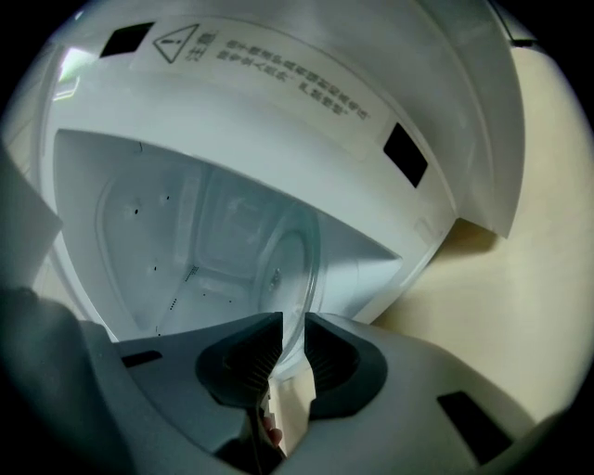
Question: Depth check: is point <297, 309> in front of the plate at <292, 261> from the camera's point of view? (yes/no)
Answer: Yes.

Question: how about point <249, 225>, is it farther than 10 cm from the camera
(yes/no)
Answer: Yes.

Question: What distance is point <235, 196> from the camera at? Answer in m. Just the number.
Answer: 0.257

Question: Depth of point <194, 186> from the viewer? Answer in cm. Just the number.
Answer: 20.9

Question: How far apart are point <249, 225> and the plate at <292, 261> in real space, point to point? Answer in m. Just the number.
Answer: 0.153

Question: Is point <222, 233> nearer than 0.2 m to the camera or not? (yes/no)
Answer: No.

